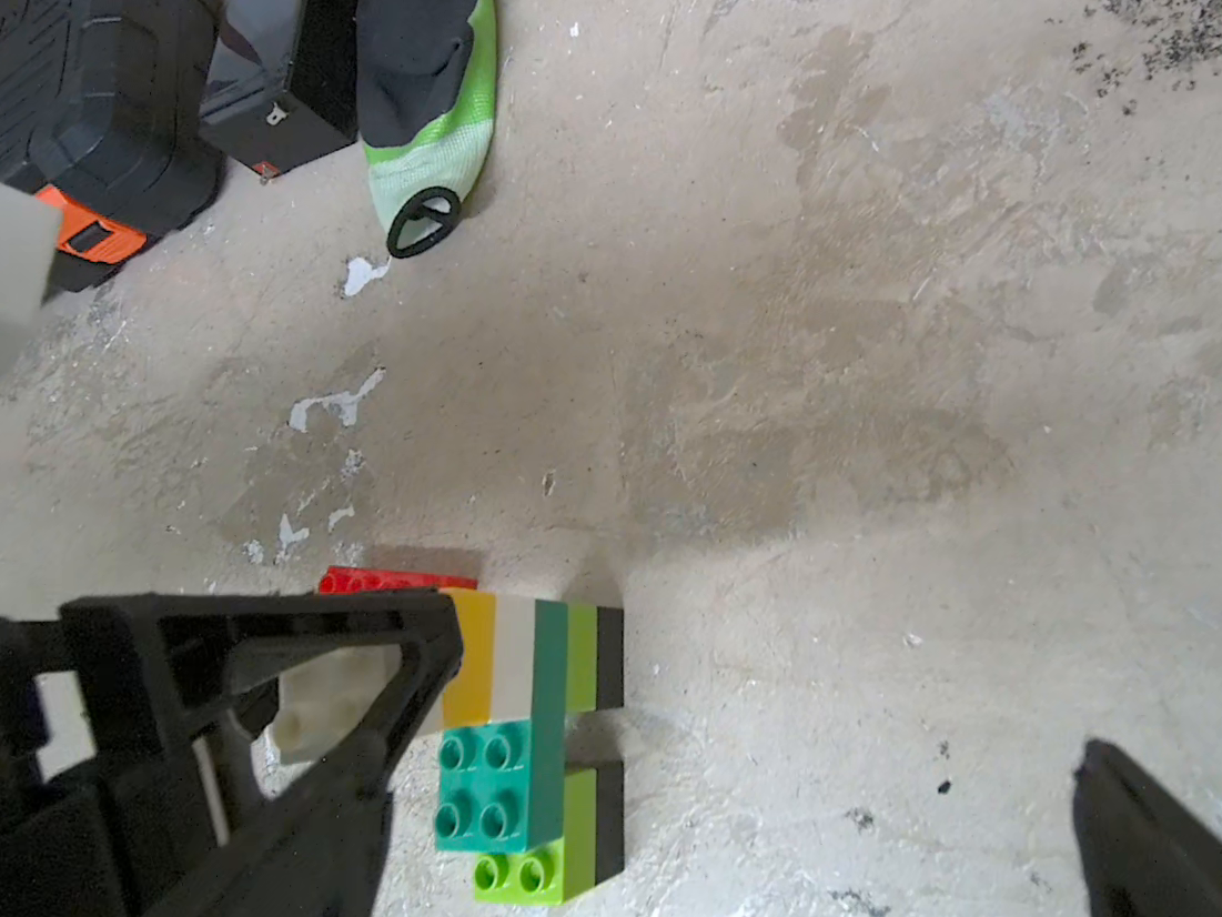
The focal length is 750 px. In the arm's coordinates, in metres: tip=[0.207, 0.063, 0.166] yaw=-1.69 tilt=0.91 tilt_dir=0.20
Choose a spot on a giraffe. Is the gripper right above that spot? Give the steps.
Giraffe: pixel (549, 736)
Where the gripper would land: (910, 730)
Gap right in the image ≈ -0.099 m
Gap up in the image ≈ -0.002 m
Image right, in the arm's axes = (cos(yaw), sin(yaw)) = (cos(-1.69), sin(-1.69)) = (-0.119, -0.993)
Image up, in the arm's axes = (-sin(yaw), cos(yaw)) = (0.993, -0.119)
Move = gap right * image right + gap up * image up = -0.099 * (-0.119, -0.993) + (-0.002) * (0.993, -0.119) = (0.010, 0.099) m
New position = tip + move = (0.207, 0.063) + (0.010, 0.099) = (0.217, 0.162) m
Length of the move = sqrt(0.010^2 + 0.099^2) = 0.100 m
Lined up (within 0.02 m)? 0.100 >= 0.02, so no
